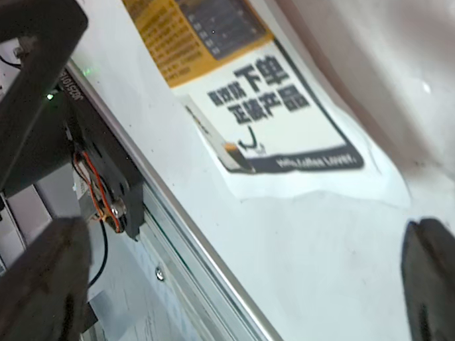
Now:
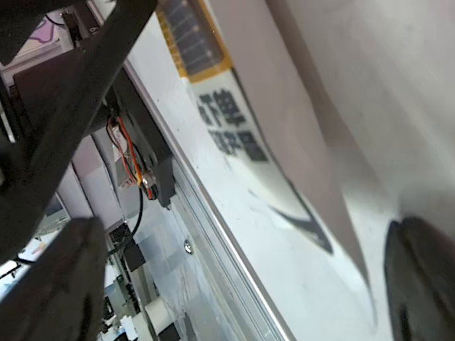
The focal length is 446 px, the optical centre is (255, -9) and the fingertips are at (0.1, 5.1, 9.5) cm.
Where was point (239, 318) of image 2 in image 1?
[218, 338]
